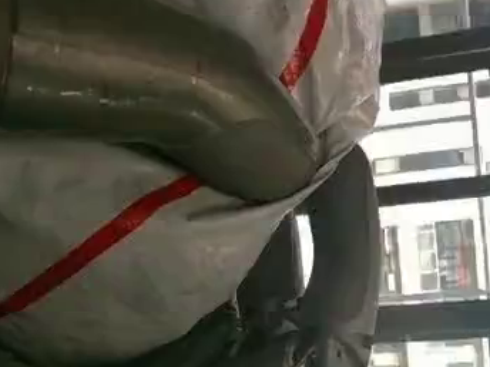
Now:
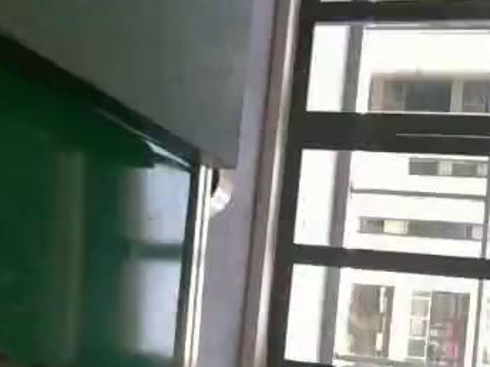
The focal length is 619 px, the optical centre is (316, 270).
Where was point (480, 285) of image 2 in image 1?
[481, 206]
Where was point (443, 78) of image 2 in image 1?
[409, 4]
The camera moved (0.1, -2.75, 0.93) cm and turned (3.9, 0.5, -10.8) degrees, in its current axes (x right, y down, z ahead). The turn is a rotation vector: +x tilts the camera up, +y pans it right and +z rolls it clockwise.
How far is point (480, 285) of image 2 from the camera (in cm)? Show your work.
In image 1: (481, 206)
Lens distortion: small
With the camera's turn undone = (481, 206) rotated by (-3.9, -0.5, 10.8) degrees = (480, 280)
Disparity in y = 280 - 285 = -5 px, too small to triangulate
Depth by eye ~ 243.4 cm
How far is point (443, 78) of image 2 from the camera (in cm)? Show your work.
In image 1: (409, 4)
Lens distortion: small
With the camera's turn undone = (409, 4) rotated by (-3.9, -0.5, 10.8) degrees = (444, 73)
Disparity in y = 73 - 78 = -5 px, too small to triangulate
Depth by eye ~ 247.5 cm
